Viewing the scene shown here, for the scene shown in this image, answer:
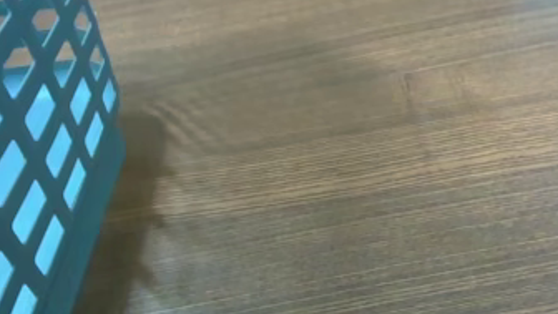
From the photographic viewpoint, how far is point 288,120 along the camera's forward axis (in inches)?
13.87

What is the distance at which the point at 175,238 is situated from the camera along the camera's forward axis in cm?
30.0

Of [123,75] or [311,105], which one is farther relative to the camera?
[123,75]

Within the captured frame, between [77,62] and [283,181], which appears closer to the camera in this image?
[77,62]

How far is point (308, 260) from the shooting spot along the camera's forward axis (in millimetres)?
273

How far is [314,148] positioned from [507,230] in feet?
0.40

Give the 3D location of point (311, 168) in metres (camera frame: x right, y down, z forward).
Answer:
(0.019, 0.007, 0.317)

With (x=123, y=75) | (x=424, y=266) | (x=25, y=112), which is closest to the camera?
(x=25, y=112)

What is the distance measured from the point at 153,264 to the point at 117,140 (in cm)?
8.8

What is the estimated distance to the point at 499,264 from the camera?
0.25 m

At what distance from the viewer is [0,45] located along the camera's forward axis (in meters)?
0.21

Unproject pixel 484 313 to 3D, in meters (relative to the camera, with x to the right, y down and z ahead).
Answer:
(0.091, 0.070, 0.233)

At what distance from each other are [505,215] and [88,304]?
217 millimetres

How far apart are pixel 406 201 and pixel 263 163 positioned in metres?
0.09

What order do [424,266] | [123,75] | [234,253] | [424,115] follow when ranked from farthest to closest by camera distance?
[123,75] → [424,115] → [234,253] → [424,266]

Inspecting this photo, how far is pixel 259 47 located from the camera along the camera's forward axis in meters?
0.42

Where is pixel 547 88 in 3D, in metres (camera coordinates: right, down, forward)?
(0.168, -0.043, 0.327)

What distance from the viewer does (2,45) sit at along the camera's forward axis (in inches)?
8.34

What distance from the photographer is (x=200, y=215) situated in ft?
1.01

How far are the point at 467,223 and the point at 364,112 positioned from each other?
10.7 cm

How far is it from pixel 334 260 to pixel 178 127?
0.16m

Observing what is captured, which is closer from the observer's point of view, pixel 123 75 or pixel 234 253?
pixel 234 253

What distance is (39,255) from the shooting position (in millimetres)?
243
